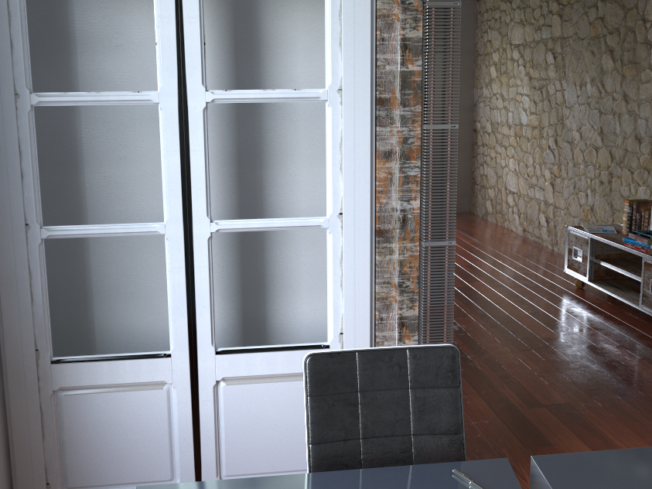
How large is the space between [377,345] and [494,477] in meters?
0.78

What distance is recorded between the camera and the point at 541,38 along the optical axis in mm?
7134

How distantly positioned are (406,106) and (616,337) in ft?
9.93

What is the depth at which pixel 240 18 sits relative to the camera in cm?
249

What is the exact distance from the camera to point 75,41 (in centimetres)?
241

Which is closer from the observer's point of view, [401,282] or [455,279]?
[401,282]

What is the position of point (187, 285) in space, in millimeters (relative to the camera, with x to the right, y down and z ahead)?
(-468, 137, 2306)

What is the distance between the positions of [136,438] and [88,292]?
0.59m

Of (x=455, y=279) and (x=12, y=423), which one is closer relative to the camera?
(x=12, y=423)

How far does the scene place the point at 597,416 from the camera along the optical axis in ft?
11.5

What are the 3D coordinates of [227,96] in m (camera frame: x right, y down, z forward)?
(-0.32, -0.48, 2.20)

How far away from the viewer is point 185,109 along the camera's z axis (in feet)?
7.16

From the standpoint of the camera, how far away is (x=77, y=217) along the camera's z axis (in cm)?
255

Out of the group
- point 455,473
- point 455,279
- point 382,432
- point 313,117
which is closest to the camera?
point 455,473

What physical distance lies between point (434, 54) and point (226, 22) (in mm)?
791

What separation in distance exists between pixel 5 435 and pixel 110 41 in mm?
1427

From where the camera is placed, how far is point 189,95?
2.17 metres

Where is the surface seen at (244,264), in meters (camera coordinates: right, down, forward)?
(-0.32, 0.08, 2.68)

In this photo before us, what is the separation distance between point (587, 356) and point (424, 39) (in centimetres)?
275

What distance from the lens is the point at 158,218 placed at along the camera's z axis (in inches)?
102

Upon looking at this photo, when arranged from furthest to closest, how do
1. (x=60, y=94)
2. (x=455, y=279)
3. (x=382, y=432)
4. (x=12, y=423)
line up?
(x=455, y=279) > (x=12, y=423) > (x=60, y=94) > (x=382, y=432)

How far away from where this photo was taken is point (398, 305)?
2.43m

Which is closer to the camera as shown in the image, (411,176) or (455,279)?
(411,176)
